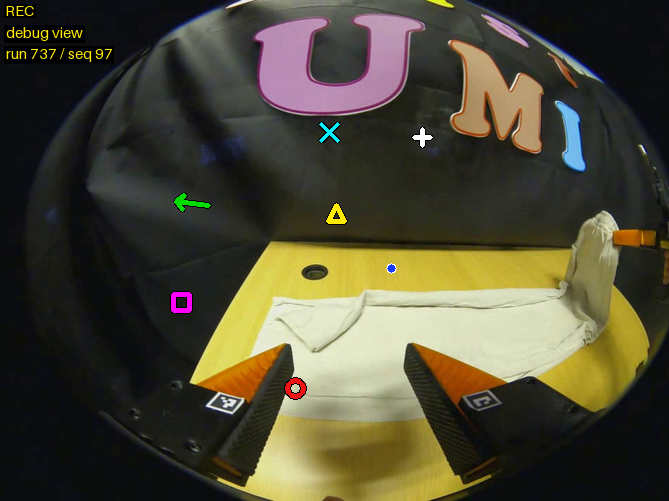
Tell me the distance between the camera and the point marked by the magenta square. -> 491 millimeters
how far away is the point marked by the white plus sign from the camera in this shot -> 353 millimeters
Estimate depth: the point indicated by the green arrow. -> 390 millimeters
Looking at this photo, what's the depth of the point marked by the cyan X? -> 363 millimeters
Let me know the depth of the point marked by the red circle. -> 219 millimeters
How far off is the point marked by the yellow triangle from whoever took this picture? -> 483 millimeters
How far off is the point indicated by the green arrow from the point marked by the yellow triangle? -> 366 millimeters
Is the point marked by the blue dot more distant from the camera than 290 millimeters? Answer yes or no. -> yes
